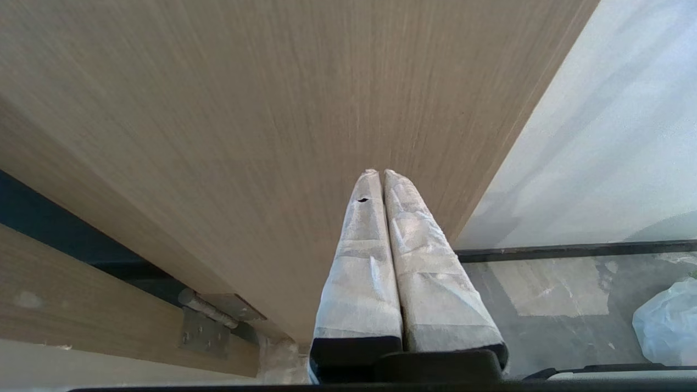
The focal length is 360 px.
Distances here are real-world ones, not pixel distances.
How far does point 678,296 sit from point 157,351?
2.700ft

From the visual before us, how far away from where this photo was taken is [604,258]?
29.22 inches

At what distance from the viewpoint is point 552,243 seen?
72.4 centimetres

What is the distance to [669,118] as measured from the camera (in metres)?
0.390

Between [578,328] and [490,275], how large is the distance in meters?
0.182

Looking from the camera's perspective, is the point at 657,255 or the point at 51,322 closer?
the point at 51,322

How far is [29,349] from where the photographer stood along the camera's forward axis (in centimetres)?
22.3

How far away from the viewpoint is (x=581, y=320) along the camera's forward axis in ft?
2.237

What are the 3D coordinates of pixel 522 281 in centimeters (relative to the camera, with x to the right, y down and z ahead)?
(35.4, 17.5, 72.5)

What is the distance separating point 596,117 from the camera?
0.383m

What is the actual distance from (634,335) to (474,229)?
37.3 centimetres

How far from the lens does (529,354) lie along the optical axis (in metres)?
0.656

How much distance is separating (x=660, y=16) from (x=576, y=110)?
104 mm

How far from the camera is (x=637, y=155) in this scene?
0.448 metres

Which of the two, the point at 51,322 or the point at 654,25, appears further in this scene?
the point at 654,25

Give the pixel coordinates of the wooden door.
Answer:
[245, 106]

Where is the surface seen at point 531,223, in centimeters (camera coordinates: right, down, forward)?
(32.0, 4.8, 62.4)

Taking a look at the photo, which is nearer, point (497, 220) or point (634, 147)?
point (634, 147)
